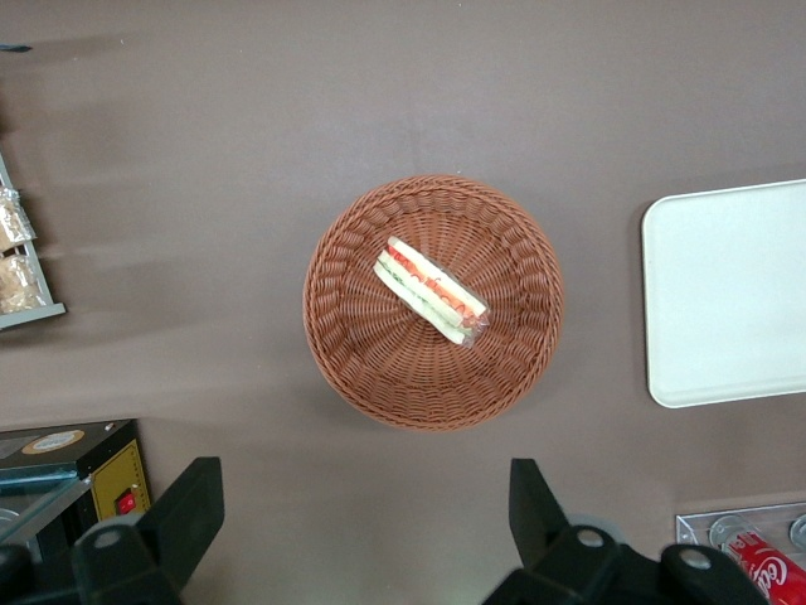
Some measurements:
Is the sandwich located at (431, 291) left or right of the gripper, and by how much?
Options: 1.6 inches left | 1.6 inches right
1.6 inches right
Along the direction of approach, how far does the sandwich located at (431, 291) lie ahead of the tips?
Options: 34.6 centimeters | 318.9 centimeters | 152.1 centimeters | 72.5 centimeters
34.6 centimeters
